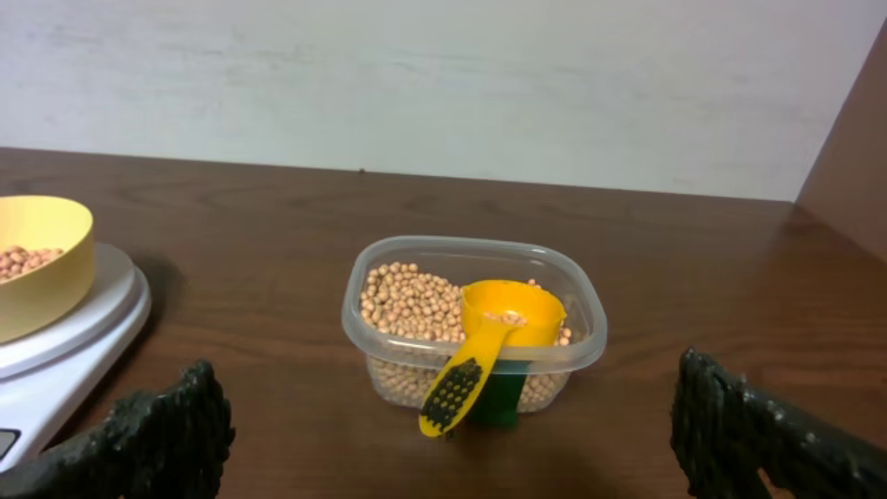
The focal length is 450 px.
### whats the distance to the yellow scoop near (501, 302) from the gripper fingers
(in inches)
8.7 in

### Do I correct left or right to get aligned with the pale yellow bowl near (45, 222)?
Left

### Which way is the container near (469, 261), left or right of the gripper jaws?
Right

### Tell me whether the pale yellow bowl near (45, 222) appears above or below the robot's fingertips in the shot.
Above

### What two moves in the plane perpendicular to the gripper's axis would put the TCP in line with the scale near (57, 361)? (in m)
Left: 0.229 m, down: 0.101 m

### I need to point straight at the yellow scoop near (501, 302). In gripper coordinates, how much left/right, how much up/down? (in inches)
Right: 1.6 in, down: 3.7 in

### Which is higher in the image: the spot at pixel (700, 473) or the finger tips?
The finger tips

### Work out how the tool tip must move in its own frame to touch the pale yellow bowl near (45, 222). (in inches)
Left: 10.8 in, down: 1.6 in, forward: 8.4 in

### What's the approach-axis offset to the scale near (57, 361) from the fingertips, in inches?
5.5 in

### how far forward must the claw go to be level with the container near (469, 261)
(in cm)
22.4 cm

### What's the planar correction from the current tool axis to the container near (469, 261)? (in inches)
Right: 0.8 in, down: 3.0 in

